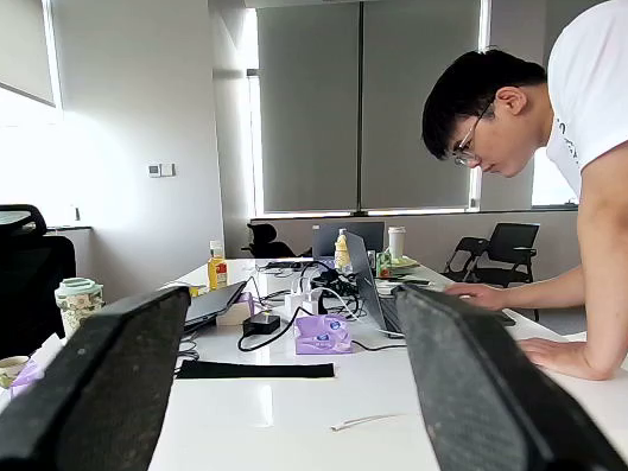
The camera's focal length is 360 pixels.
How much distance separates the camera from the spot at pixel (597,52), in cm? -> 60.0 cm
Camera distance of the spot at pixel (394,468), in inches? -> 15.5 in
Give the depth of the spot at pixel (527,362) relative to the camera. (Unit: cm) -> 6.1 cm
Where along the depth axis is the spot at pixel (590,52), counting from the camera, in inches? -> 23.9 in
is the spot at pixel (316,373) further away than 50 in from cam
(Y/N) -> N
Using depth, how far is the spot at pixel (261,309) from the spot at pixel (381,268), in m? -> 0.650 m
